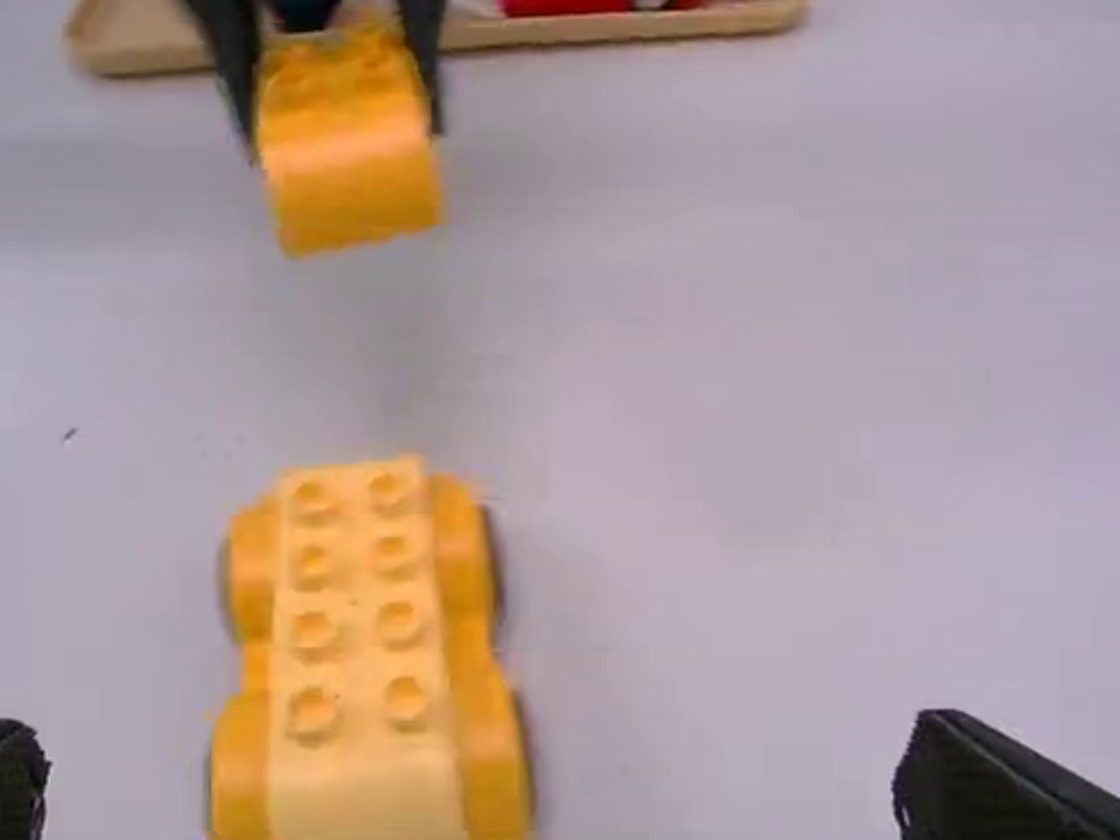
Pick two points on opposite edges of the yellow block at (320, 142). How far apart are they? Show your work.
Actual span ≈ 3.2 cm
Opposite edges: (259, 155), (428, 121)
Span in the image = √((428 - 259)² + (155 - 121)²) = 172 px
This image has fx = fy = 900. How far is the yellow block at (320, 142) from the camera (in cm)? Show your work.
Distance from the camera = focal length × actual span / span in the image = 900 × 3.2 / 172 = 16.7 cm
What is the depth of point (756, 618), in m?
0.21
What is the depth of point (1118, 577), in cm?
21.9
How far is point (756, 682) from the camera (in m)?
0.20
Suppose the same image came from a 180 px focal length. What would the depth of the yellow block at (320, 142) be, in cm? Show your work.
Distance from the camera = focal length × actual span / span in the image = 180 × 3.2 / 172 = 3.3 cm
